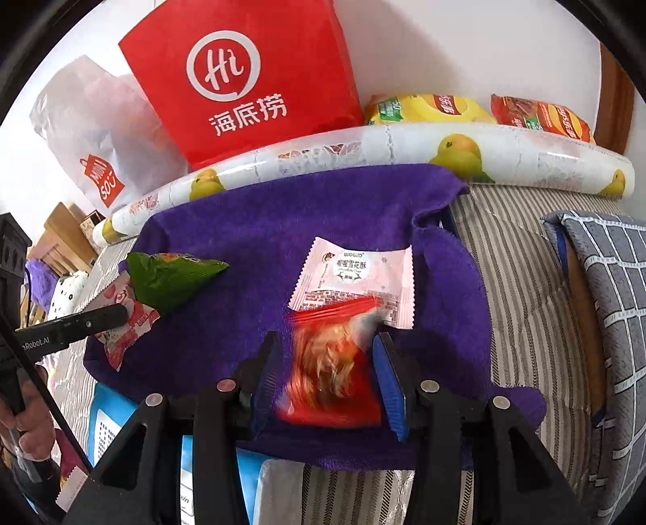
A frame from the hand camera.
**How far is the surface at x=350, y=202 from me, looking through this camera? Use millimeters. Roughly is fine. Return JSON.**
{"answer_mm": 197}

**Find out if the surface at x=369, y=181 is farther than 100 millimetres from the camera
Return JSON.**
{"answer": true}

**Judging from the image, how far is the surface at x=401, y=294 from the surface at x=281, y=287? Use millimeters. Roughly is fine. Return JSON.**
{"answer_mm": 88}

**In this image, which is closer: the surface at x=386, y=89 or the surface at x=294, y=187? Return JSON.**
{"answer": "surface at x=294, y=187"}

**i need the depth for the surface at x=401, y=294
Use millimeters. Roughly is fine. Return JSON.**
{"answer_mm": 141}

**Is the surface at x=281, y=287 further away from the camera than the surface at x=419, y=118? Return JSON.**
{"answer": false}

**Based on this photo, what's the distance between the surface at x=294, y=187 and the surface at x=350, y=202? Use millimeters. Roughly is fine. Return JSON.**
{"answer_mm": 52}

